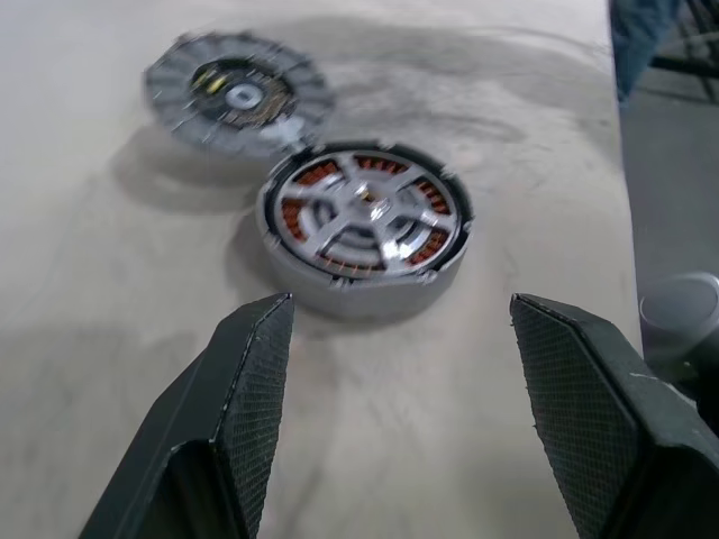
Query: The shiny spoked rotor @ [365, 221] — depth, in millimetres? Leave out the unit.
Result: 183
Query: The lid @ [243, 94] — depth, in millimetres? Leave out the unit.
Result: 210
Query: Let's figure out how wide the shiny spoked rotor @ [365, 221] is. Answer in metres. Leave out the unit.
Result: 0.084
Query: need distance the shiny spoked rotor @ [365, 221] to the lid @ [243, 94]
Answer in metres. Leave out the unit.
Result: 0.091
